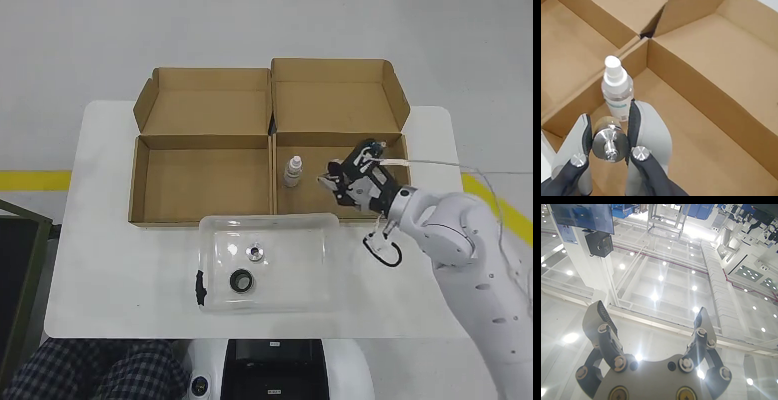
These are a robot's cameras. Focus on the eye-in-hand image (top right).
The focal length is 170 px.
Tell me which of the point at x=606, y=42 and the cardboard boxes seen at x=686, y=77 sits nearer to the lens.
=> The cardboard boxes seen at x=686, y=77
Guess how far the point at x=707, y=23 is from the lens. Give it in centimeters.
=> 34.6 cm
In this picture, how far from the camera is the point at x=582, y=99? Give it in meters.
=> 0.232 m
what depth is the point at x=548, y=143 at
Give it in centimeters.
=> 17.4 cm
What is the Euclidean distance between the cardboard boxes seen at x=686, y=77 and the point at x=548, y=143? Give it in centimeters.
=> 21.2 cm
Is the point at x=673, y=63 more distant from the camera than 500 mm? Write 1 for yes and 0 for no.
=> 0
